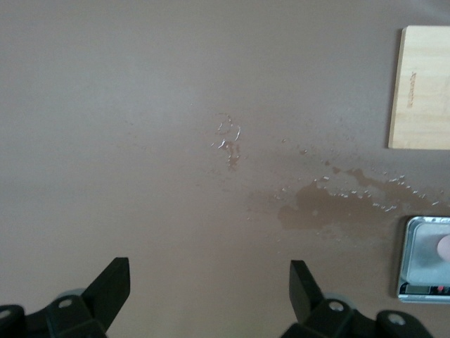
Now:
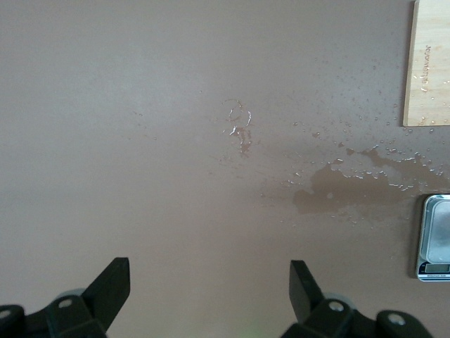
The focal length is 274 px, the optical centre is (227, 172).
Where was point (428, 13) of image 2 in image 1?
[414, 42]
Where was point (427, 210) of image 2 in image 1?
[409, 232]
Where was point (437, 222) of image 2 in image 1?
[418, 244]
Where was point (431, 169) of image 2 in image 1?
[414, 191]
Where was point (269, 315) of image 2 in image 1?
[250, 329]
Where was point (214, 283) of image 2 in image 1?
[197, 294]
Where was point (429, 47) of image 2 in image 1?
[414, 73]
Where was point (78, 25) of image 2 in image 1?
[74, 33]
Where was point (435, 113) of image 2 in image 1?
[419, 137]
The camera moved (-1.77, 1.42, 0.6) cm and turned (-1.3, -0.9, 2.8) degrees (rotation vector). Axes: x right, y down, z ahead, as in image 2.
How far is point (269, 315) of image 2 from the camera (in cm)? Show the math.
Same point in image 1: (250, 329)
Lens distortion: small
Without the rotation = (250, 329) rotated by (1.3, 0.9, -2.8) degrees = (261, 320)
Parallax in x = 261 - 269 = -8 px, too small to triangulate
Depth by eye ≈ 65.6 cm
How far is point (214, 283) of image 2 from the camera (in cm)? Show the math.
Same point in image 1: (197, 294)
Lens distortion: small
Without the rotation = (197, 294) rotated by (1.3, 0.9, -2.8) degrees = (207, 288)
Parallax in x = 207 - 214 = -7 px, too small to triangulate
Depth by eye ≈ 64.1 cm
